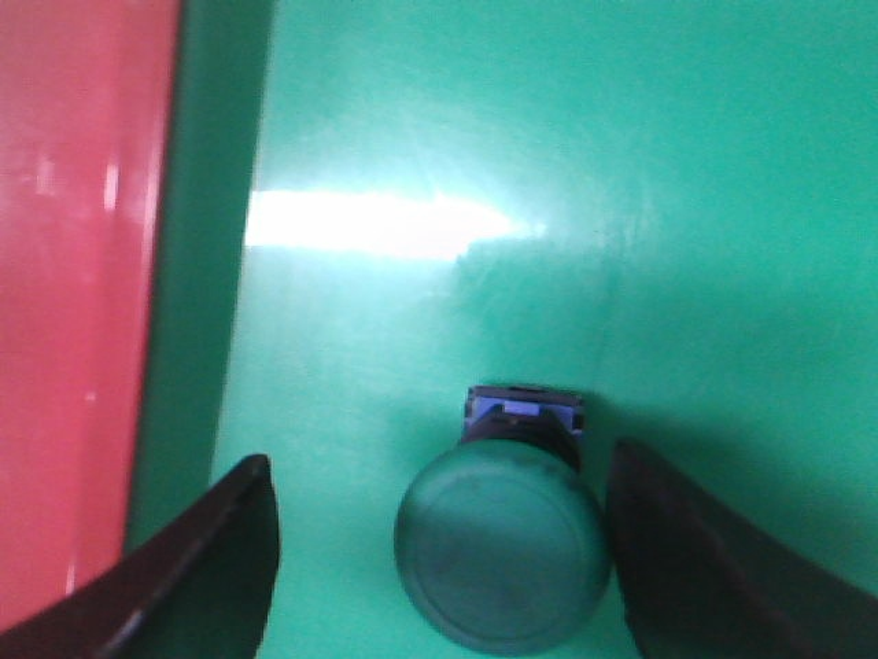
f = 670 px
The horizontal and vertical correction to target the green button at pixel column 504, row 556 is 0.8 centimeters to the right and 0.4 centimeters down.
